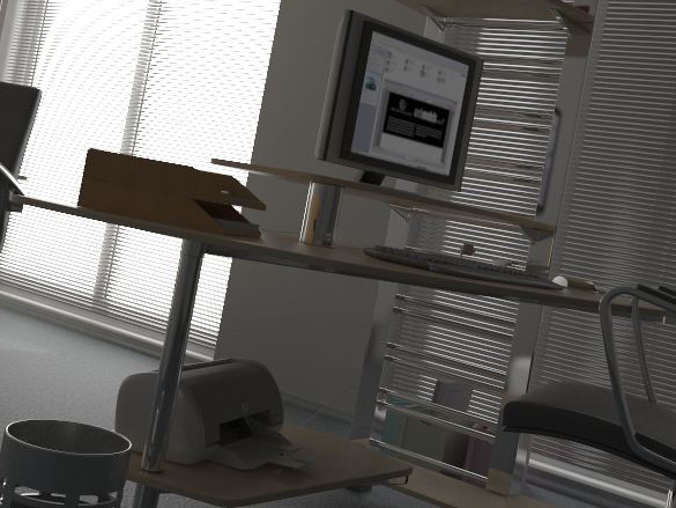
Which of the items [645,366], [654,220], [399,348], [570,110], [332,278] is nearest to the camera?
[645,366]

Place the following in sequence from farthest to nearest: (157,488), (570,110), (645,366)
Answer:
(570,110)
(645,366)
(157,488)

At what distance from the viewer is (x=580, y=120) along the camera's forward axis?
2843mm

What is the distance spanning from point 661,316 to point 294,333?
207 cm

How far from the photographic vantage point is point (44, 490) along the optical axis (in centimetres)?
160

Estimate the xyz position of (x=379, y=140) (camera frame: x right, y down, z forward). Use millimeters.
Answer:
(105, -288, 2591)

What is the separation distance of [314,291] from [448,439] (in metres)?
1.03

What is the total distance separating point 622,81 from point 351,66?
1577 millimetres

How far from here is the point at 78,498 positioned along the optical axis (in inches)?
63.6

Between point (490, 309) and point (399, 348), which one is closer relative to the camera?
point (399, 348)

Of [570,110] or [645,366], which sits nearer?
[645,366]

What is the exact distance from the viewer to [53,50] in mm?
5736

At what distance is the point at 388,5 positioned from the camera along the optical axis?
424cm

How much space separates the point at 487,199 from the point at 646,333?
0.79m

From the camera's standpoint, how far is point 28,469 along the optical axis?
1606 millimetres

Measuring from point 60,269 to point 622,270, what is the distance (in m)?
3.00

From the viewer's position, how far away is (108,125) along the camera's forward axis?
17.8ft

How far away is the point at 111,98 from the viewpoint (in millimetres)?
5429

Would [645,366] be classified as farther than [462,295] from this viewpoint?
No

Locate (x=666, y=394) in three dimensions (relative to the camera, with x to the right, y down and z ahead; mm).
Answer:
(1118, 474, 3556)

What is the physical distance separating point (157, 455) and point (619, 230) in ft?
7.46

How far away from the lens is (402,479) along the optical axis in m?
2.34

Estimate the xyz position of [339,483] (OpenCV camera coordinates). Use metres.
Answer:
(0.00, 0.46, 2.10)
